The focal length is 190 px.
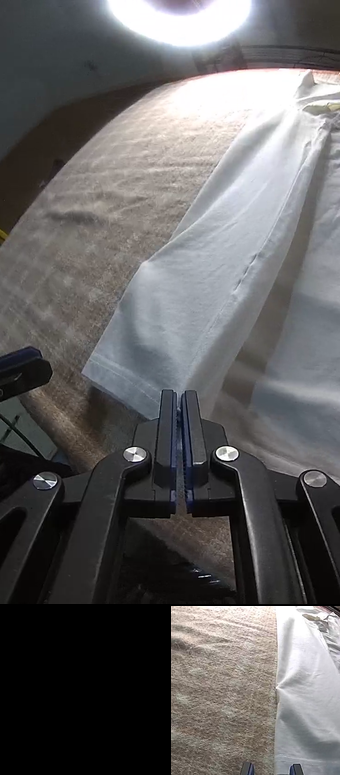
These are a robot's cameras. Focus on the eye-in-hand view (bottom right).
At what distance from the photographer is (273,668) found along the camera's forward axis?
0.240 m

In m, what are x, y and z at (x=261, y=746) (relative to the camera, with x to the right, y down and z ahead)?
(0.005, 0.051, 0.163)

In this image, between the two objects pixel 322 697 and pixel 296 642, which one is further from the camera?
pixel 296 642

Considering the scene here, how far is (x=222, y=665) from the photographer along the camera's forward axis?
21.4 centimetres

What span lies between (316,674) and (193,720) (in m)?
0.168

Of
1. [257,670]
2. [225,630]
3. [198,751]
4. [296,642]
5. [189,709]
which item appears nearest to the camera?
[198,751]

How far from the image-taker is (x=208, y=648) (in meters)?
0.225

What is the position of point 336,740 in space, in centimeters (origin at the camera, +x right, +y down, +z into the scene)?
(7.9, 4.7, 16.4)

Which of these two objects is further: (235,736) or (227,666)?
(227,666)

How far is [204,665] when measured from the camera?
0.205 m

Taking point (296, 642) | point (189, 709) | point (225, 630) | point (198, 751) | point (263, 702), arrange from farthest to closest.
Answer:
point (296, 642), point (225, 630), point (263, 702), point (189, 709), point (198, 751)

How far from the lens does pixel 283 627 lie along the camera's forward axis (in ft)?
1.048

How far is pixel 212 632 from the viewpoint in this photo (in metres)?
0.250

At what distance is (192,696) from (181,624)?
0.133 metres

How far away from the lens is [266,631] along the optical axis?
298mm

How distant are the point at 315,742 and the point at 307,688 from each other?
73 millimetres

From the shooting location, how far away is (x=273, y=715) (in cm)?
19.1

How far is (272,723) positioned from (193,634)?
0.161 m

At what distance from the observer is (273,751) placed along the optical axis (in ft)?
0.538

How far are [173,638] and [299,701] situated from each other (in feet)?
0.579

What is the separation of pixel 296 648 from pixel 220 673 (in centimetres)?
13.4

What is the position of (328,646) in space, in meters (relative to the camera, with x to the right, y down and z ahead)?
(0.140, -0.090, 0.339)

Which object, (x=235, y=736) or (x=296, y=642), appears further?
(x=296, y=642)
